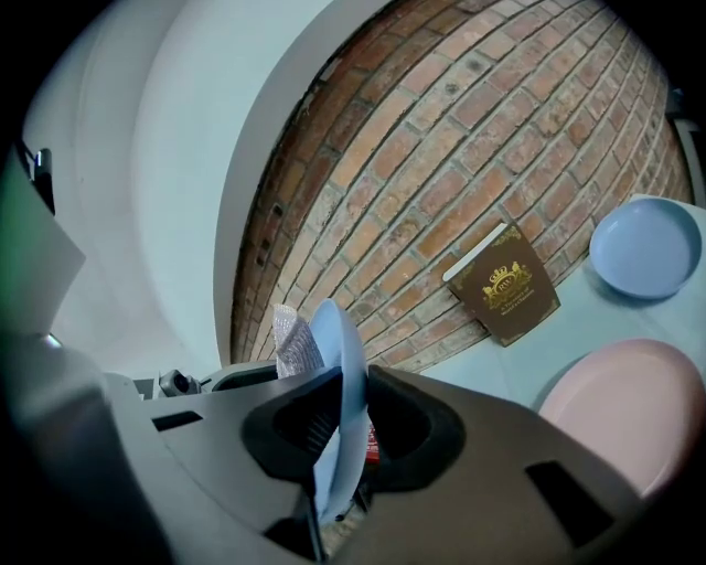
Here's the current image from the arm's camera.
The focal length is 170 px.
Relative to the camera, the surface at (363,244) sits at a depth of thirty-seven centimetres.
From the look of it, the surface at (380,302) is forty-two centimetres from the camera.
For the surface at (234,298) versus the surface at (423,369), closer to the camera is the surface at (423,369).
